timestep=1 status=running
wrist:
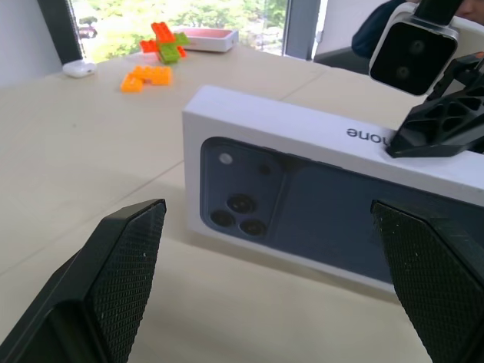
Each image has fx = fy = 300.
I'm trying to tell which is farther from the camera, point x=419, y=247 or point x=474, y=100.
point x=474, y=100
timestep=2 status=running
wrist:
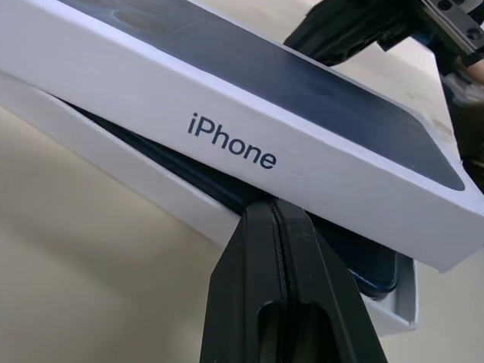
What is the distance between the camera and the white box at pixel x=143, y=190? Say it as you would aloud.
eleven centimetres
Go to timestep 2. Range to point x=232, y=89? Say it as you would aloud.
nine centimetres
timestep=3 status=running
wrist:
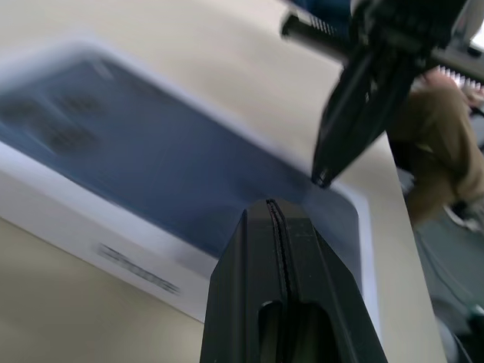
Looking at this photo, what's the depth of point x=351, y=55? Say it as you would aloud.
fourteen centimetres
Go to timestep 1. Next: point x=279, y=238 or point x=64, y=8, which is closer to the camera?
point x=279, y=238
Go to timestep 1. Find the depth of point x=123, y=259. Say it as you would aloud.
seven centimetres
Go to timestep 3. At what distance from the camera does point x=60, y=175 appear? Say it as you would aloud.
ten centimetres
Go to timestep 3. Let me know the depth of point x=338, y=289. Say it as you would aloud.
six centimetres
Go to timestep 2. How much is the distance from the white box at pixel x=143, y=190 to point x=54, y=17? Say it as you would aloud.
six centimetres
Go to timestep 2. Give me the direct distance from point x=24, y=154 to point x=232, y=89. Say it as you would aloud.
seven centimetres
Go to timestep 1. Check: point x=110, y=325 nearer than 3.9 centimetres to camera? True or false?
false
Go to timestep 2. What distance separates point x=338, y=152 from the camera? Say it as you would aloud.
nine centimetres
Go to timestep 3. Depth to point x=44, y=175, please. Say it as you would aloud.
ten centimetres
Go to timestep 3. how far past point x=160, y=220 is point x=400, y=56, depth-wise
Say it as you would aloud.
two centimetres
